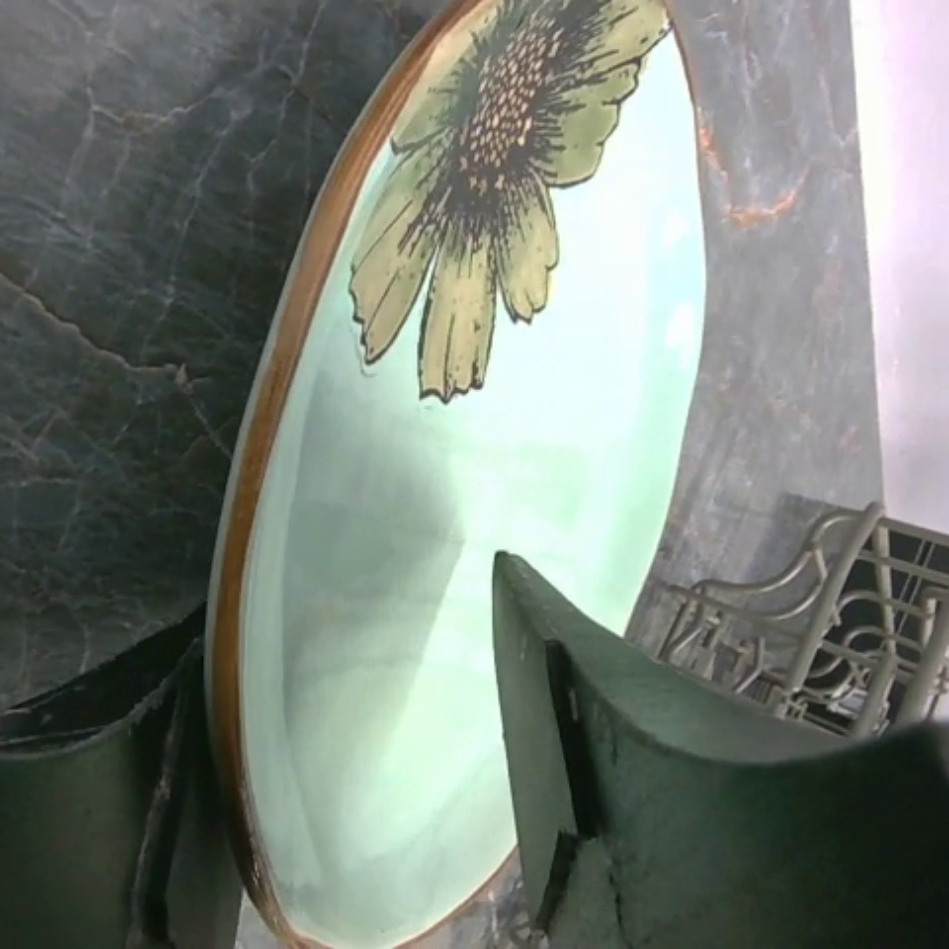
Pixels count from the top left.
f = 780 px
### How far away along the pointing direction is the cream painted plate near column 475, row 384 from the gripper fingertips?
About 0.037 metres, forward only.

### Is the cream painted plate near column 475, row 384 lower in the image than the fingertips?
No.

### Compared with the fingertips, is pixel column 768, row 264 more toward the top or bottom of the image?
Pixel column 768, row 264 is nearer the top of the image than the fingertips.

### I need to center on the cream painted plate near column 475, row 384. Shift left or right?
That's right.

